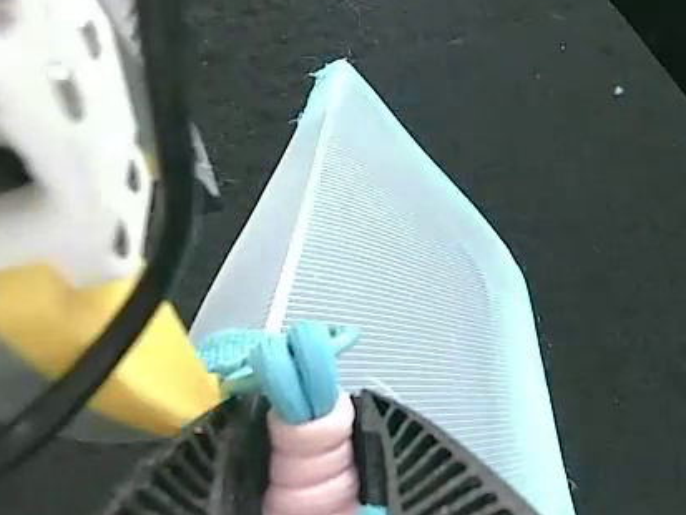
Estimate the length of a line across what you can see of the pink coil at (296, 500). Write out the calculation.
Physical size ≈ 1.4 cm
Endpoints: (264, 500), (355, 502)
Apparent size = sqrt((355 - 264)^2 + (502 - 500)^2) = 91 px
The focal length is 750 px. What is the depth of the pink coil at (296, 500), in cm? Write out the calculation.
Distance = focal length * physical size / apparent size = 750 * 1.4 / 91 = 11.5 cm
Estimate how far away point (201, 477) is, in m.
0.104
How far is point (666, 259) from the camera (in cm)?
37.4
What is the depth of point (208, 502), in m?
0.100
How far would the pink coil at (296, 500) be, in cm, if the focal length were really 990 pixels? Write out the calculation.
Distance = focal length * physical size / apparent size = 990 * 1.4 / 91 = 15.2 cm
